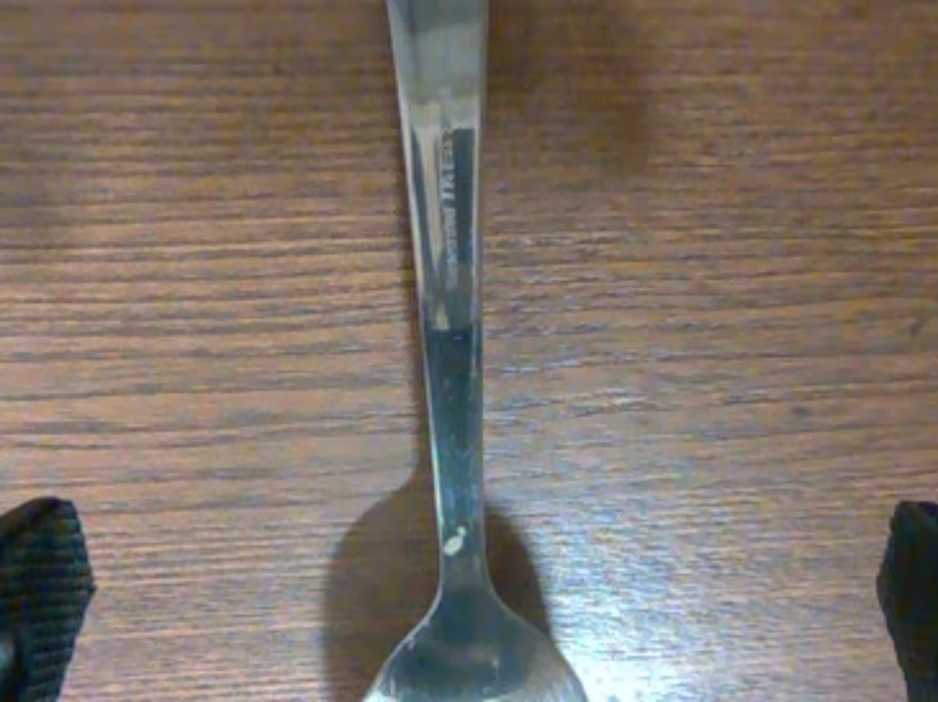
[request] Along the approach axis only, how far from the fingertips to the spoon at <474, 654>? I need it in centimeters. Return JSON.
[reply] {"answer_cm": 2.3}
